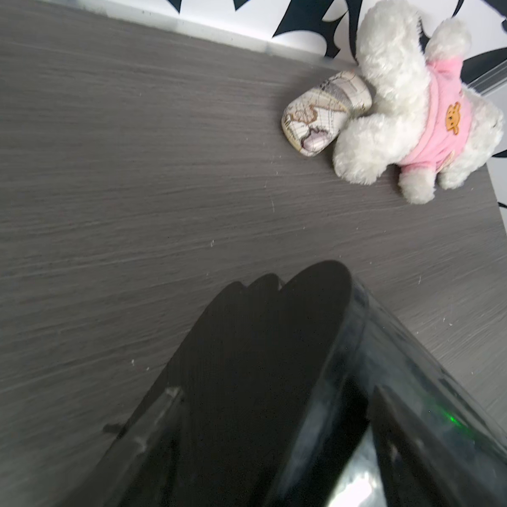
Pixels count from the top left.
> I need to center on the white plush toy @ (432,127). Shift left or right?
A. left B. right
B. right
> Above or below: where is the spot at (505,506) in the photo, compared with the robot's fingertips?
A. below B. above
A. below
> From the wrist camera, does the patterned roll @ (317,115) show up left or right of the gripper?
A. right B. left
A. right
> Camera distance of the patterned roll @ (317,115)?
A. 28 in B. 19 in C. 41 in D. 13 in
D. 13 in
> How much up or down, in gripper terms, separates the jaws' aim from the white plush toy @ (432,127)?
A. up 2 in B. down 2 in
A. up 2 in
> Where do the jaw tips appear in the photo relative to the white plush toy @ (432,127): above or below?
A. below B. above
A. below
